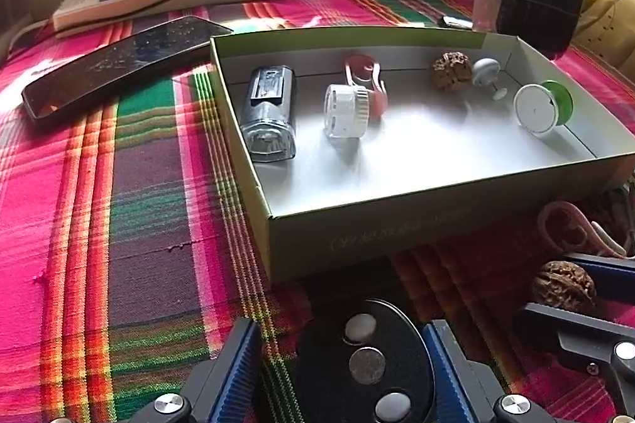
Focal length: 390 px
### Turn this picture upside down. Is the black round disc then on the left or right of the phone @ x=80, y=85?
Left

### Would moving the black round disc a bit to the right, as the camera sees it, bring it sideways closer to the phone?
No

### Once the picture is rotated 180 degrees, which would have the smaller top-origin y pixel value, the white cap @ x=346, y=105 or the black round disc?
The black round disc

